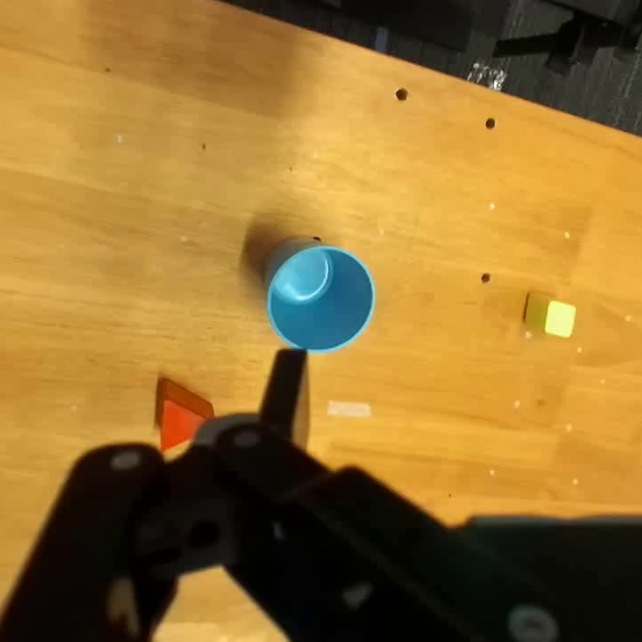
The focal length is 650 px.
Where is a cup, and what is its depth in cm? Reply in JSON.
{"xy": [320, 283], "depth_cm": 53.7}
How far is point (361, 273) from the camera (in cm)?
48.1
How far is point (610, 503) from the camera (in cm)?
70.3
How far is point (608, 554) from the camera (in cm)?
9.1
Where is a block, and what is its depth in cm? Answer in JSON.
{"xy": [550, 315], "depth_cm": 59.3}
